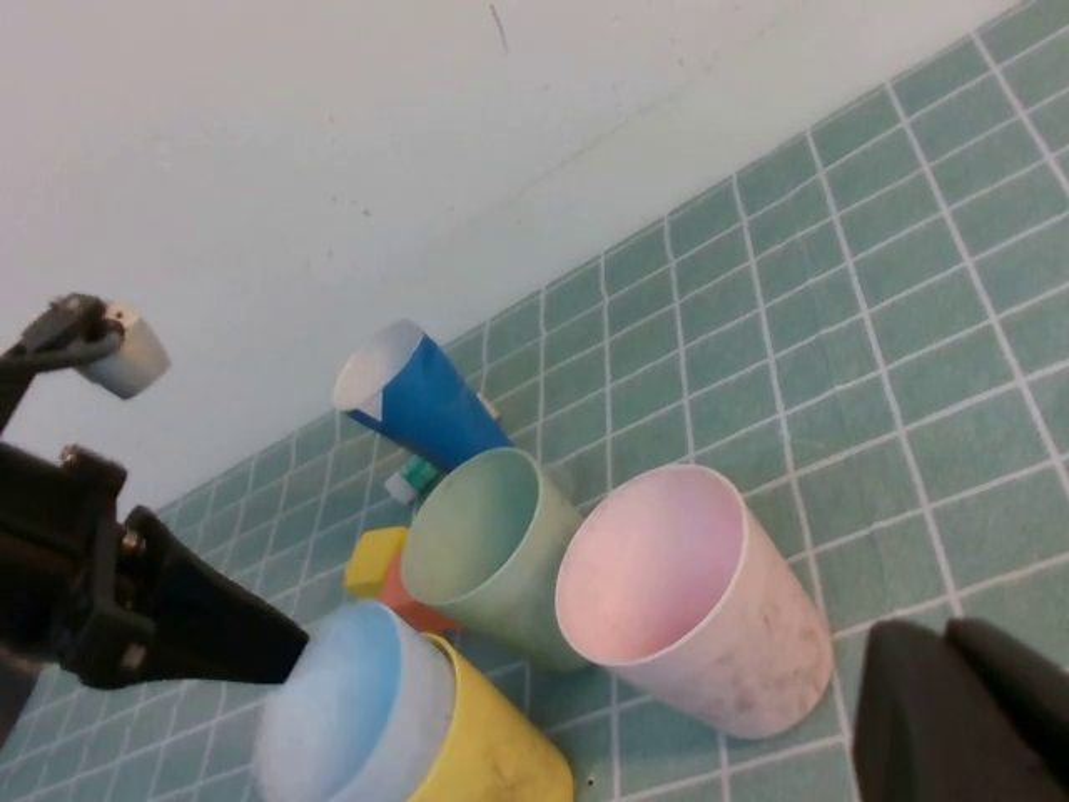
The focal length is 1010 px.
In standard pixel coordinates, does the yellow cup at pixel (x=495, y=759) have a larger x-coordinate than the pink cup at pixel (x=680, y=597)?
No

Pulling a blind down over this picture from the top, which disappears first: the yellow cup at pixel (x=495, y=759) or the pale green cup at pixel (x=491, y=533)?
The pale green cup

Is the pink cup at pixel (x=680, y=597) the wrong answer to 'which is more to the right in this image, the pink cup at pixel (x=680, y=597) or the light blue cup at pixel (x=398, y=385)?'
No

